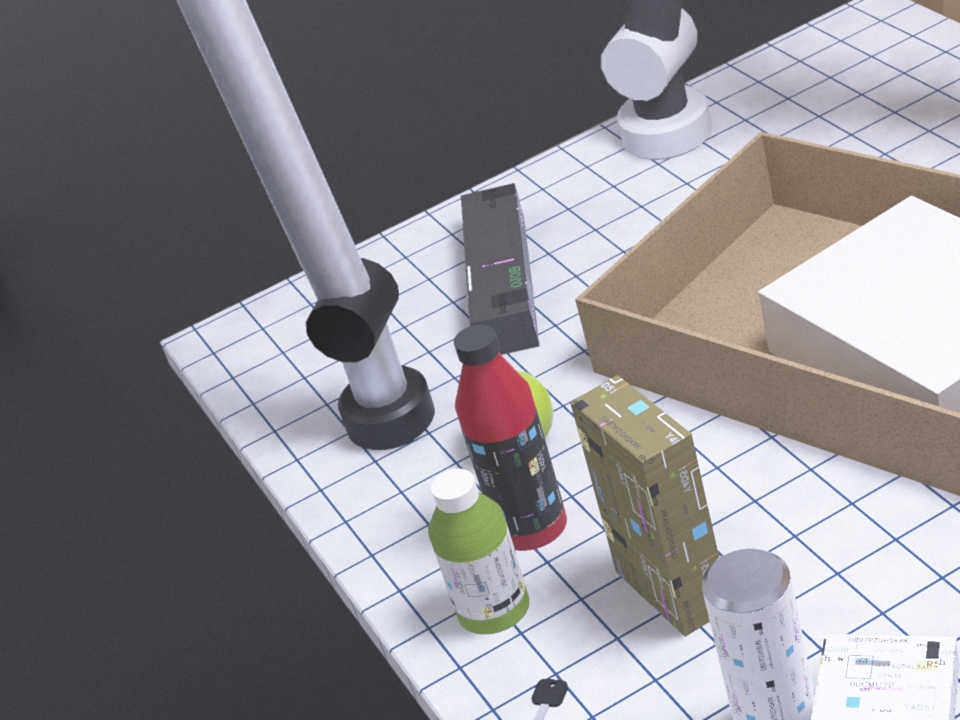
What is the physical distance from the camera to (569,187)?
175.6 cm

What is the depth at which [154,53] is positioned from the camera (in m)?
4.513

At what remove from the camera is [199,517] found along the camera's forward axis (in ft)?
9.986

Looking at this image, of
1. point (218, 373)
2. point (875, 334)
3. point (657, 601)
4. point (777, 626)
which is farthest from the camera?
point (218, 373)

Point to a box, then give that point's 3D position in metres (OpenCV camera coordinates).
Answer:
(878,306), at (0.299, -0.040, 1.395)

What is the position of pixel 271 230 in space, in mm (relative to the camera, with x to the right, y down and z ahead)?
(-416, -258, 3716)

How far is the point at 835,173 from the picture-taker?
157.3 cm

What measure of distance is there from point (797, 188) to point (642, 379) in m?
0.257

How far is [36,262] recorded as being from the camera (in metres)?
3.840

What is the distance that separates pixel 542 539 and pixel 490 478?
69 millimetres

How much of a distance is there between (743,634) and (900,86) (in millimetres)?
815

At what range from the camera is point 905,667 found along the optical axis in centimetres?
116.3

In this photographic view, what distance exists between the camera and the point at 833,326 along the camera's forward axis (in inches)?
54.69

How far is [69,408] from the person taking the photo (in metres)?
3.386

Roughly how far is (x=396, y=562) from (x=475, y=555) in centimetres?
14.3

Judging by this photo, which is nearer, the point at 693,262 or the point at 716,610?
the point at 716,610

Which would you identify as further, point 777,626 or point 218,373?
point 218,373

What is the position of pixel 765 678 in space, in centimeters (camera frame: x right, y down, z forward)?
(17.2, 19.2, 112.2)
